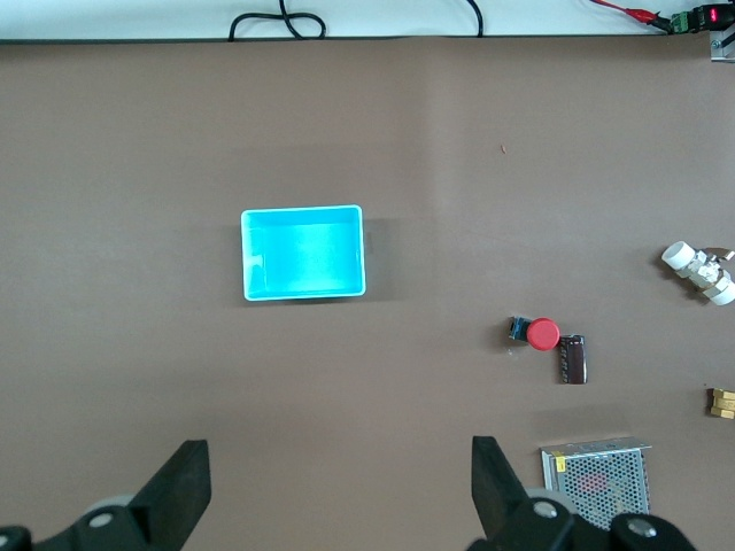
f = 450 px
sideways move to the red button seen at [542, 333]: Right: 0.210m
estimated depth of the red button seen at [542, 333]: 0.518m
